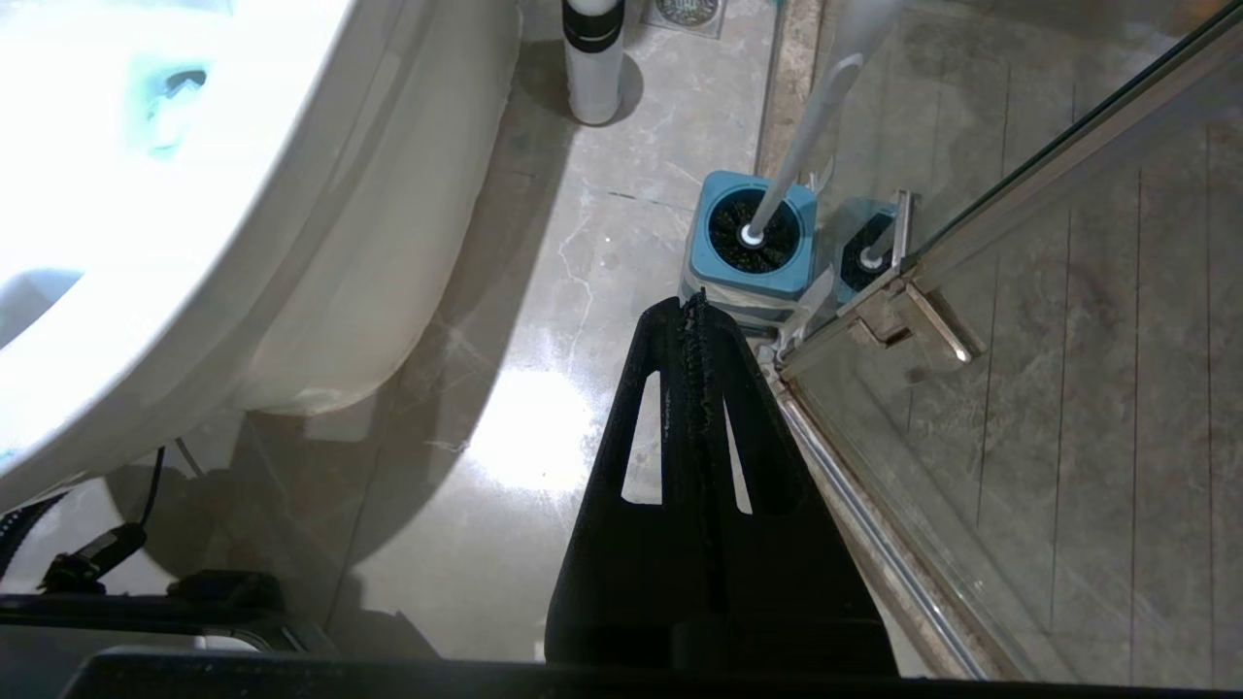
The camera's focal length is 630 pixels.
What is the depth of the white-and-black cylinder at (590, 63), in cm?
66.4
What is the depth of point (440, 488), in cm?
63.7
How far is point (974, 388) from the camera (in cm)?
36.4
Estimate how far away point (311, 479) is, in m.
0.635
